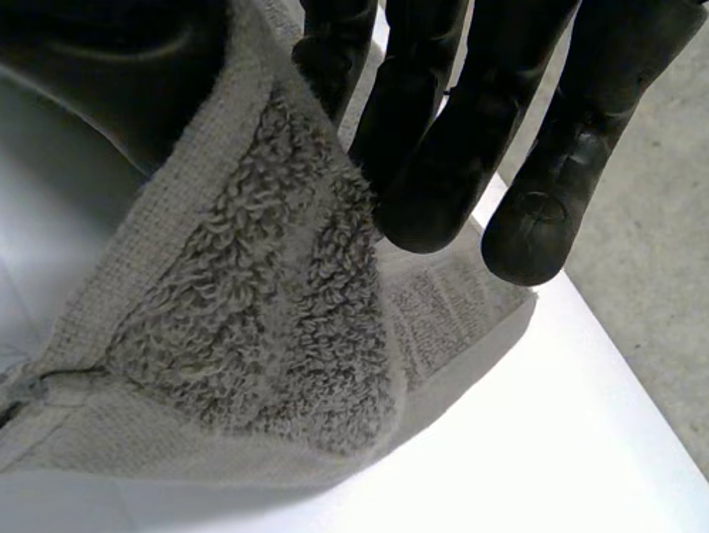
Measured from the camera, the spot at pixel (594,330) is 56.1cm away.
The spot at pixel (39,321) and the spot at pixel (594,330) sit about 52.6cm from each other.
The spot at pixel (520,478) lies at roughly 28.0cm from the camera.
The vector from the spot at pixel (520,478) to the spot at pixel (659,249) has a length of 37.2cm.
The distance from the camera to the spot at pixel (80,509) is 13.1cm.
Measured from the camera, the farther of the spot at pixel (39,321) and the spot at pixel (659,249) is the spot at pixel (659,249).
